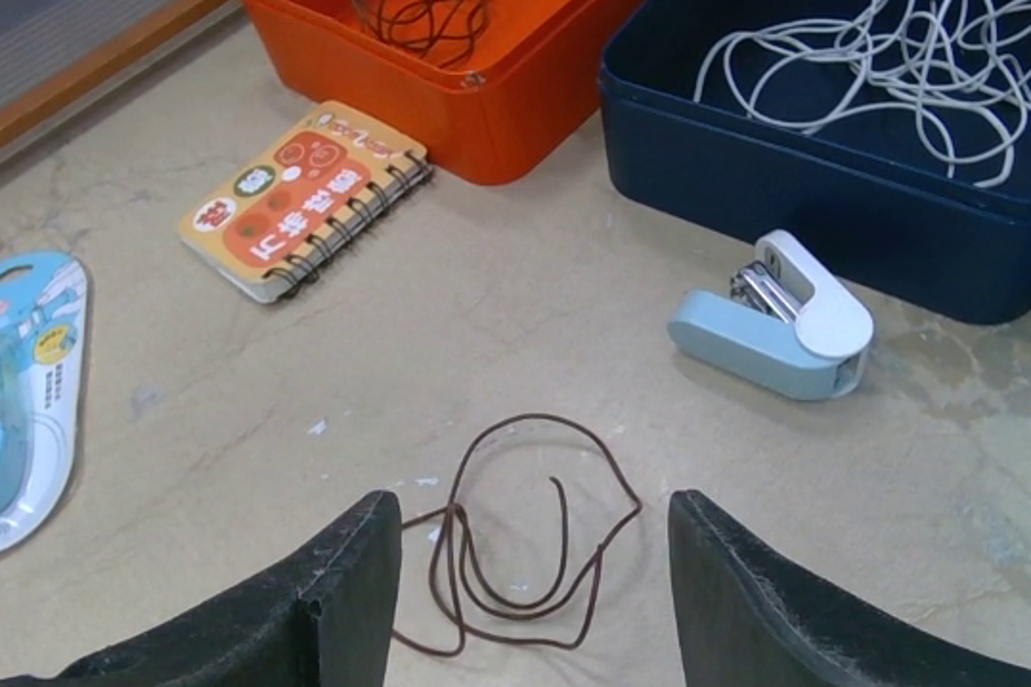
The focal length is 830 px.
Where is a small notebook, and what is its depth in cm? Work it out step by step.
Location: (308, 196)
Edges: (221, 271), (391, 129)
Size in pixels = sqrt((391 - 221)**2 + (271 - 129)**2) = 222 px
True size ~ 10.6 cm
Distance from the camera = focal length * true size / size in pixels = 830 * 10.6 / 222 = 39.6 cm
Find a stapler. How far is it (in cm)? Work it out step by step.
Location: (787, 332)
Edges: (731, 286), (843, 396)
Size in pixels = sqrt((843 - 731)**2 + (396 - 286)**2) = 157 px
True size ~ 5.8 cm
Distance from the camera = focal length * true size / size in pixels = 830 * 5.8 / 157 = 30.7 cm
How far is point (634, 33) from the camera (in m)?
0.340
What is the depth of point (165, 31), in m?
0.464
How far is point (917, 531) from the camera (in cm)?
26.9
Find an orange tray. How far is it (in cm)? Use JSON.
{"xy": [488, 110], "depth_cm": 34.9}
